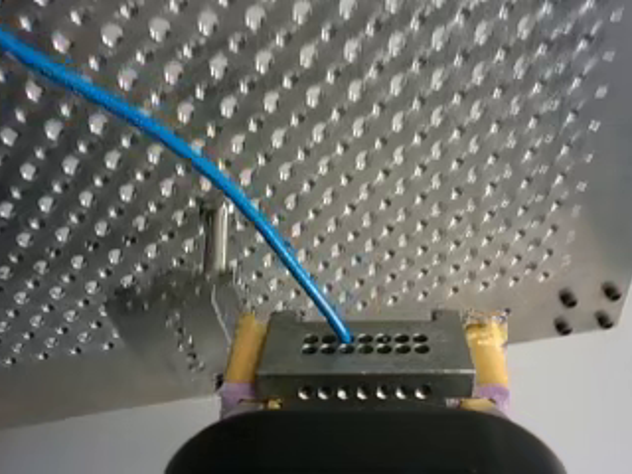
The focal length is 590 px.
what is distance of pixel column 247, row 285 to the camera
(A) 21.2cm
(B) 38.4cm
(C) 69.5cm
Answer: B
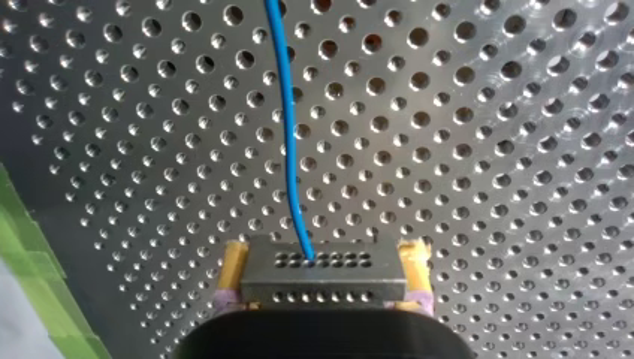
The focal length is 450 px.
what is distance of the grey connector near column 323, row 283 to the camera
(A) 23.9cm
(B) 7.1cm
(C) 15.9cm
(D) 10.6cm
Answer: D
